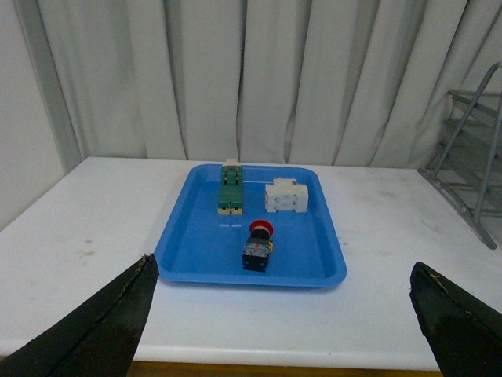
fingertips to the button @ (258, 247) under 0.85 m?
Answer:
yes
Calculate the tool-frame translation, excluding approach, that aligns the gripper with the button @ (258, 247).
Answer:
0.002 m right, 0.220 m down
